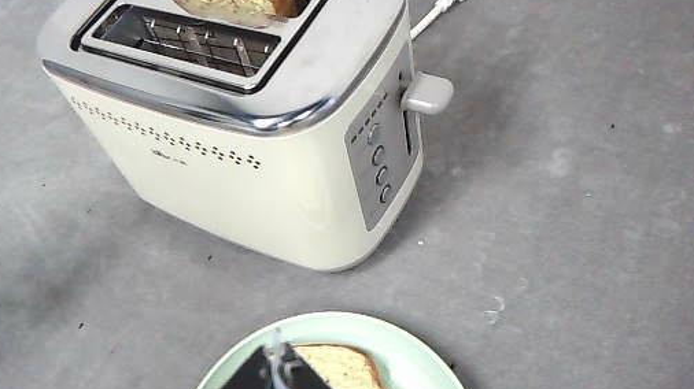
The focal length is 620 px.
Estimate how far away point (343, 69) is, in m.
0.353
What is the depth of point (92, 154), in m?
0.646
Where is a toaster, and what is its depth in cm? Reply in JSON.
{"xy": [269, 133], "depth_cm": 35.1}
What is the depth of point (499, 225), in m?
0.477
